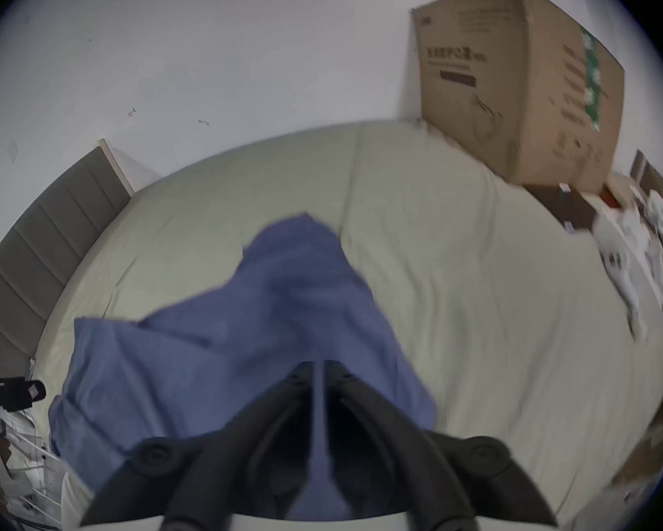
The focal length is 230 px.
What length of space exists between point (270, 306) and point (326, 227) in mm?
157

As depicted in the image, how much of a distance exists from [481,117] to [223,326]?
72.5cm

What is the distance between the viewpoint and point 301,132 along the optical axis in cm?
80.7

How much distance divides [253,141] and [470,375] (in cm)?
103.3

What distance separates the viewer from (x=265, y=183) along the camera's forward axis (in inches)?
20.34

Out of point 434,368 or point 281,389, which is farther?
point 434,368

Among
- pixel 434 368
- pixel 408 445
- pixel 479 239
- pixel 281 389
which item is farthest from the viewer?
pixel 479 239

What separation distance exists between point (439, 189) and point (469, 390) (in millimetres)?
360

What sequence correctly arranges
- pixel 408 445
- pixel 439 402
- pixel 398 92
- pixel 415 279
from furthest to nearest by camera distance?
pixel 398 92
pixel 415 279
pixel 439 402
pixel 408 445

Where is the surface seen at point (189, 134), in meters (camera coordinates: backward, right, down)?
(-0.761, -0.618, -0.585)

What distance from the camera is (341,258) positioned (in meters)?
0.307

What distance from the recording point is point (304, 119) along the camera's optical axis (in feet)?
2.621

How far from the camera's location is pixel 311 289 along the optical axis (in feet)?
0.897

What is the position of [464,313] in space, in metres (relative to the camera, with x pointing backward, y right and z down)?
(-0.233, 0.156, 0.055)

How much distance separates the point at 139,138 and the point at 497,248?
135.7 centimetres

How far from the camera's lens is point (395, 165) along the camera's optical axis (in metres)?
0.487

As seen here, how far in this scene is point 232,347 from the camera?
217 millimetres

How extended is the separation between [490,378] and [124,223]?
1.078m

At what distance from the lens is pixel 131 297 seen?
330 mm

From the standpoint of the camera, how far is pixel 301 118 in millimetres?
796

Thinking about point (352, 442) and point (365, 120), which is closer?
point (352, 442)

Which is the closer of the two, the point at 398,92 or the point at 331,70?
the point at 331,70

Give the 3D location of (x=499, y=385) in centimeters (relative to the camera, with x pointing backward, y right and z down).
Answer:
(-17.1, 17.6, 12.1)
